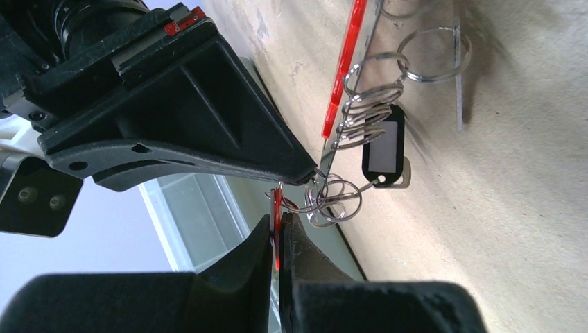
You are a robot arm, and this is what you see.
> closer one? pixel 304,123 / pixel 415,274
pixel 415,274
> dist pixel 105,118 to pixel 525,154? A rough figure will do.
approximately 18 cm
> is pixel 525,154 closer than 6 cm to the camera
no
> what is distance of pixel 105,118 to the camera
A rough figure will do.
approximately 14 cm
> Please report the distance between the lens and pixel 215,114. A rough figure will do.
approximately 14 cm
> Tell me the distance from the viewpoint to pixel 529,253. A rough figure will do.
approximately 13 cm
